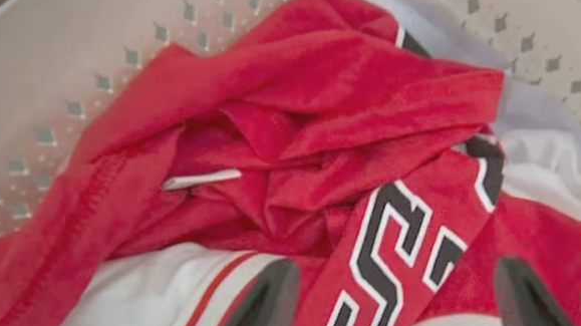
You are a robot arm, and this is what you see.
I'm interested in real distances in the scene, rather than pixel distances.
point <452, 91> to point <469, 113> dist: 1 cm
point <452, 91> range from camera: 17 cm
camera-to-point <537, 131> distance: 17 cm
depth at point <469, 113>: 16 cm
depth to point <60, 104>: 18 cm
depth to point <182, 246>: 19 cm
